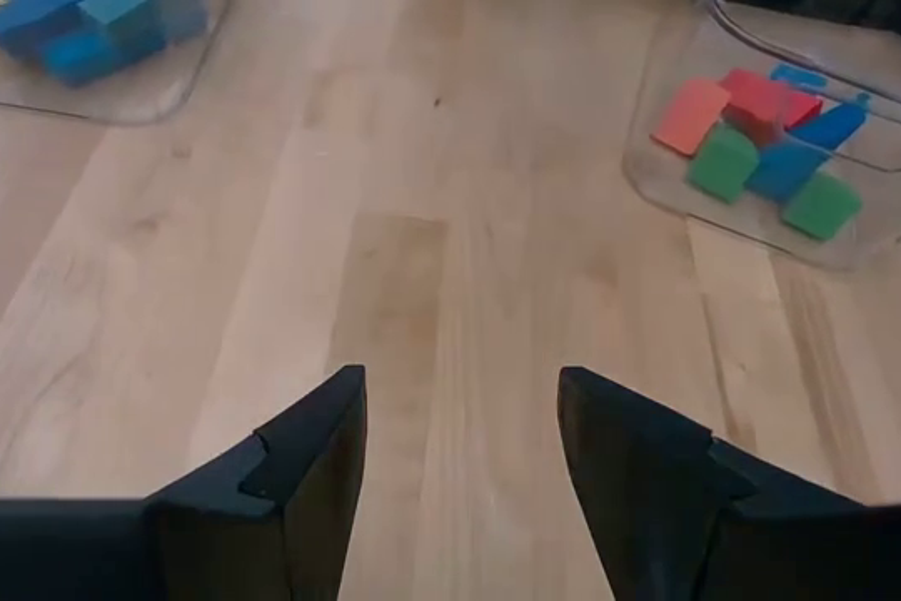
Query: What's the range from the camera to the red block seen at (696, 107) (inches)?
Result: Close to 13.2 inches.
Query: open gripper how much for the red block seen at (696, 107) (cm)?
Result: 2.9 centimeters or so.
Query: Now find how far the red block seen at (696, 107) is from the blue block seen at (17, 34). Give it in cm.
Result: That's roughly 39.0 centimeters.
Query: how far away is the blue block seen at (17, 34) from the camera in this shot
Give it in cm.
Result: Its depth is about 28.3 centimeters.
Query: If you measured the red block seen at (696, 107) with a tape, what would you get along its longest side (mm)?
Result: I'd put the red block seen at (696, 107) at 45 millimeters.
